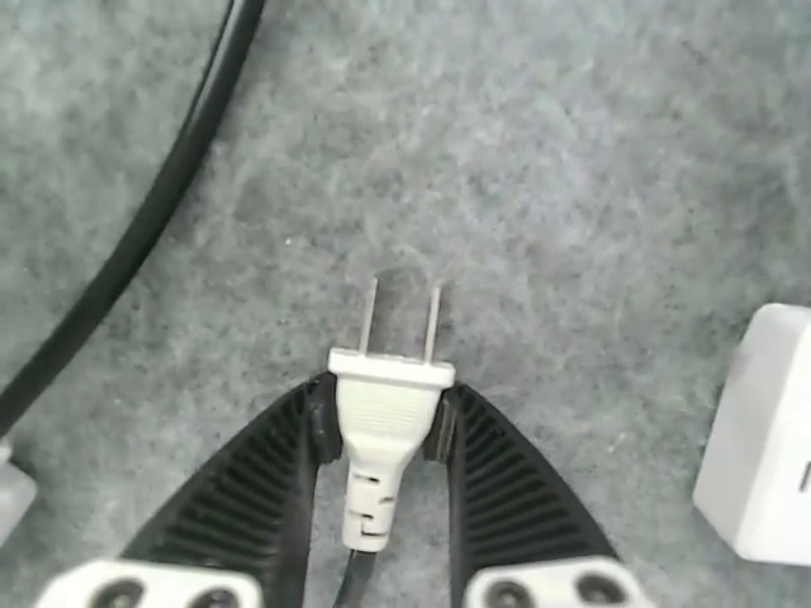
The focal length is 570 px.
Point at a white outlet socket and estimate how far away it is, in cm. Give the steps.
Pixel: (764, 437)
Endpoints: (751, 321), (751, 560)
Size in pixels = 560 - 321 = 239 px
Actual size ~ 4.6 cm
Distance = focal length * actual size / size in pixels = 570 * 4.6 / 239 = 11.0 cm
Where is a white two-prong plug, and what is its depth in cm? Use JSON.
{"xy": [384, 423], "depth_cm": 11.1}
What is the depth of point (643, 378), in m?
0.115
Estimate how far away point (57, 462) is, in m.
0.115
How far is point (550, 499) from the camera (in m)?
0.090
